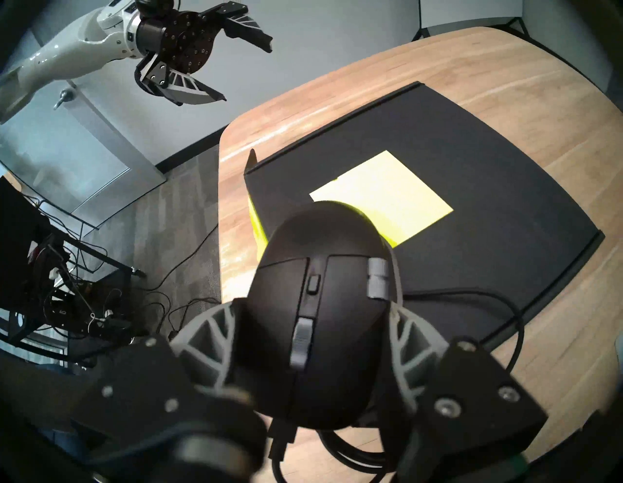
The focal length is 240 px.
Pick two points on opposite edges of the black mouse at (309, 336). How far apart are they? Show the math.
True size ≈ 9.8 cm
Edges: (289, 421), (342, 203)
Size in pixels = √((342 - 289)² + (421 - 203)²) = 224 px
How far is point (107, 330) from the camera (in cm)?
100.8
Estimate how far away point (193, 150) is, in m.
1.898
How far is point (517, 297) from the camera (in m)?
0.118
